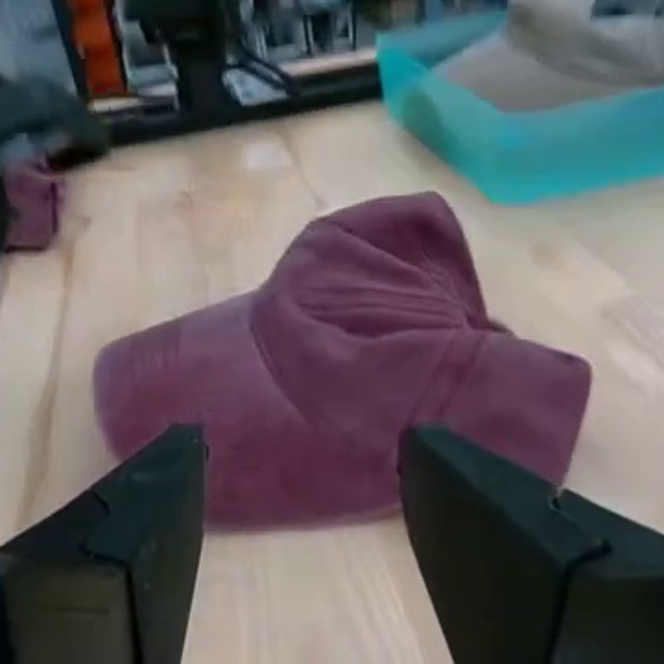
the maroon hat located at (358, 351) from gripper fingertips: 13.2 cm.
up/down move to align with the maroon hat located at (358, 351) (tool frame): 3.2 cm down.
